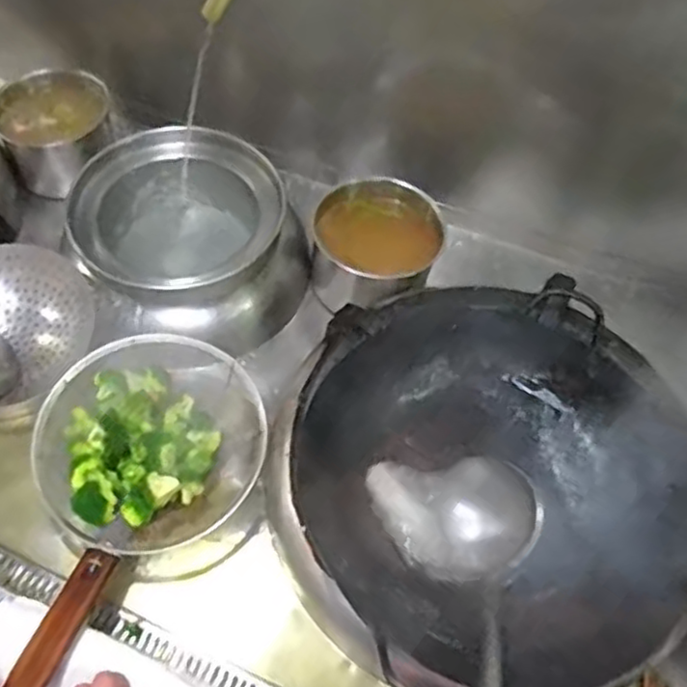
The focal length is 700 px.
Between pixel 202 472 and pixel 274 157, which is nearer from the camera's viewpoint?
pixel 202 472

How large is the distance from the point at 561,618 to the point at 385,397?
0.31 m

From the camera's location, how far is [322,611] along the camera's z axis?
0.80 metres

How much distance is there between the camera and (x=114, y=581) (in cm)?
82.4

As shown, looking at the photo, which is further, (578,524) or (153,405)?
(153,405)

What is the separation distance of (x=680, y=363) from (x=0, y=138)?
1.17 meters

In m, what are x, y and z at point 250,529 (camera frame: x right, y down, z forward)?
(-0.124, 0.244, 0.901)

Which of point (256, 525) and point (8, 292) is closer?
point (256, 525)

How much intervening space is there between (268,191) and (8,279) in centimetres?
40.7

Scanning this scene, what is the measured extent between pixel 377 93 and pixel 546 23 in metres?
0.28

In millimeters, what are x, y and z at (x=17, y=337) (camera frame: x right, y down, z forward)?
(-483, -8, 992)

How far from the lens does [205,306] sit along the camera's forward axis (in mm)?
1007

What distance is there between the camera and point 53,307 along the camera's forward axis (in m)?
0.98

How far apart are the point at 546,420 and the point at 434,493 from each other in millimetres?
179

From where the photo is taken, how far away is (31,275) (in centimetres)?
99.0

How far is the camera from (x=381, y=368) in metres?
0.89

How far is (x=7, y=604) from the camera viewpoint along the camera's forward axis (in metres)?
0.72

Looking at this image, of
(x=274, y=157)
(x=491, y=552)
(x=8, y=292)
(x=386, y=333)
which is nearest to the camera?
(x=491, y=552)

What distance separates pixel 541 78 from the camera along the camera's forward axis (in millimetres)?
1172

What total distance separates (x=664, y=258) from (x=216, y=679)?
0.91 m

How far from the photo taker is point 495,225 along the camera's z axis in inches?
50.04

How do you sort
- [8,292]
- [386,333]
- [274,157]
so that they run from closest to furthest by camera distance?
[386,333]
[8,292]
[274,157]

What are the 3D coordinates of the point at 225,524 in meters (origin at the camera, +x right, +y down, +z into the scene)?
(-0.156, 0.238, 0.898)
